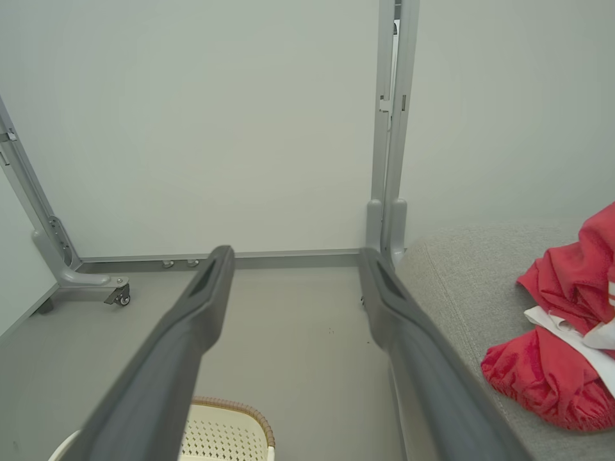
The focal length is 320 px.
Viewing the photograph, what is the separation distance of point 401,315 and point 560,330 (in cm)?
29.1

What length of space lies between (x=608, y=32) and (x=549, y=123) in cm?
20.3

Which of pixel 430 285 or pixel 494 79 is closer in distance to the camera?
pixel 430 285

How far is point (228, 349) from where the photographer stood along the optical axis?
2.434 ft

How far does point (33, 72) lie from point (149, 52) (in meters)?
0.310

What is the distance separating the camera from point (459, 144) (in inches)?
31.27

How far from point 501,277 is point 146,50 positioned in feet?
2.700

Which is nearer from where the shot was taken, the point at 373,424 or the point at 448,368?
the point at 448,368

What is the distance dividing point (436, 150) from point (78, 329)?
1070 millimetres

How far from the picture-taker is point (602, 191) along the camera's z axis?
84.3cm

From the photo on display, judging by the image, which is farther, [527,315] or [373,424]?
[373,424]

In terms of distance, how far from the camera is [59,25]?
25.67 inches

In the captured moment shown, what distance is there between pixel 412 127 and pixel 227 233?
1.901 ft

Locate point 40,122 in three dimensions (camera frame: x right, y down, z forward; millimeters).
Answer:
(-706, -287, 759)

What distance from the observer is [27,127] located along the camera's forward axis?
76.3 cm

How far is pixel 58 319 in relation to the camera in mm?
850

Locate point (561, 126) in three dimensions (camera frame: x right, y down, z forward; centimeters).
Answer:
(60.2, -24.7, 76.6)

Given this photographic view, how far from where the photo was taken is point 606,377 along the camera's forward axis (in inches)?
9.21

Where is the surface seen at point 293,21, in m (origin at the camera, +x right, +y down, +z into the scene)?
(-0.031, -0.454, 0.668)

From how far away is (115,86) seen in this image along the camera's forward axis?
2.368 ft

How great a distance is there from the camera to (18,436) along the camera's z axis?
0.570m

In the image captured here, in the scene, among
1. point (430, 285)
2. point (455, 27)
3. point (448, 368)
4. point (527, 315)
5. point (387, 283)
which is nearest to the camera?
point (448, 368)

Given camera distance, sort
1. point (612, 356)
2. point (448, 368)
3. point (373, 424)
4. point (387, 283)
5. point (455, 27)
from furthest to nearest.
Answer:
1. point (455, 27)
2. point (373, 424)
3. point (612, 356)
4. point (387, 283)
5. point (448, 368)
